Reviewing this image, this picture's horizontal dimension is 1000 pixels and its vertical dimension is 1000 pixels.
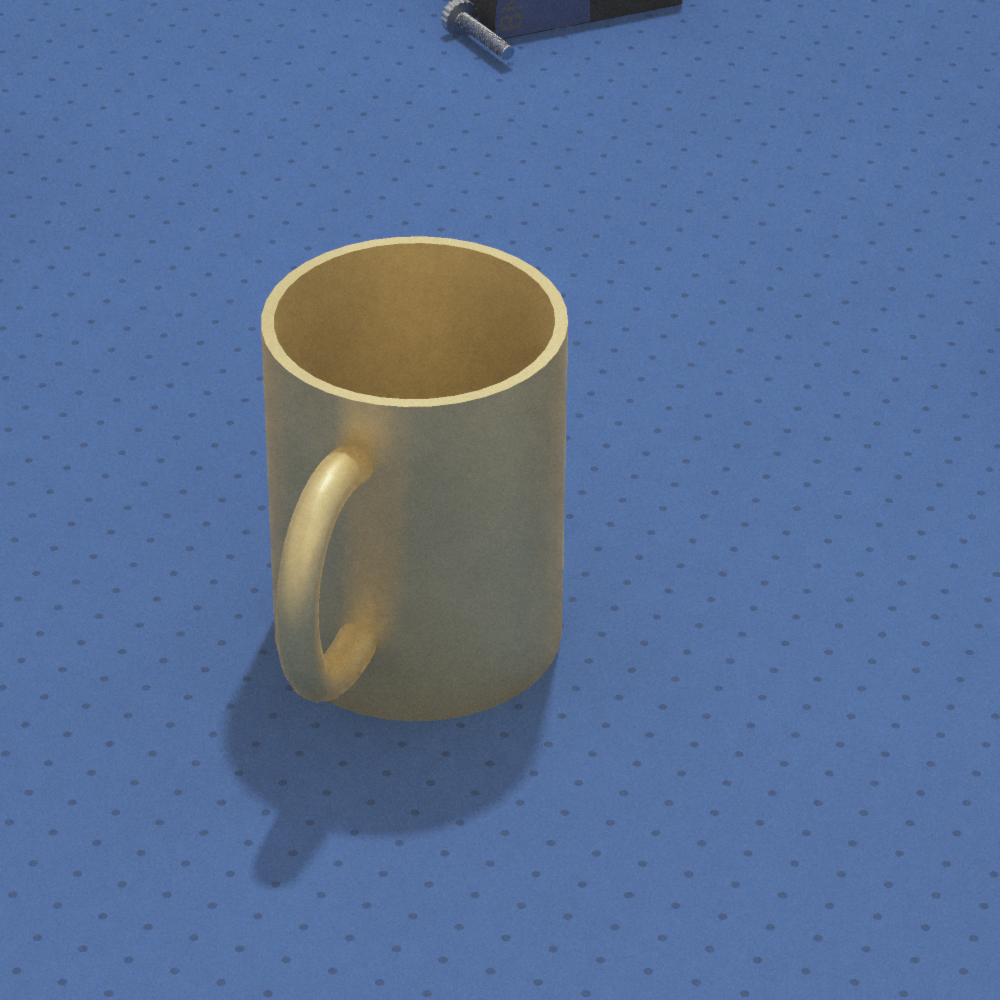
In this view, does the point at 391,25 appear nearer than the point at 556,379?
No

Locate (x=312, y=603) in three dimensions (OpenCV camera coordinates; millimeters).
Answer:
(-42, 23, 782)

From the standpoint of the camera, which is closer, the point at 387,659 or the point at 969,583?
the point at 387,659

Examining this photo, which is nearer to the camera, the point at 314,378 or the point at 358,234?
the point at 314,378

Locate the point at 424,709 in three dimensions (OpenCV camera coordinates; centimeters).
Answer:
(-1.8, 5.1, 83.9)

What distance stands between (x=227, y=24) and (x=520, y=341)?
0.313 metres

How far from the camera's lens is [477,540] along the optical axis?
81.3cm

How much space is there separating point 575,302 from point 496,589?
7.26 inches

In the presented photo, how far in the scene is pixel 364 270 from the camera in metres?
0.843

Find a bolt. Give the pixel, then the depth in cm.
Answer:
(467, 22), 110.7 cm

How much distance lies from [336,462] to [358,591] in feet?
0.148

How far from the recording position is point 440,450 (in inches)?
31.25

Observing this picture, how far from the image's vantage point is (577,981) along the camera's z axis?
77.0 centimetres

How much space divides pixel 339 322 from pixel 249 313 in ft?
0.463

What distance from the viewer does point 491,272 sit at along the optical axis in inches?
33.07

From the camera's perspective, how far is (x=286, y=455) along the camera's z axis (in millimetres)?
814

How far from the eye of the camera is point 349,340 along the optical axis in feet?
2.797

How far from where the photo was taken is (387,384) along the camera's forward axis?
0.865 metres
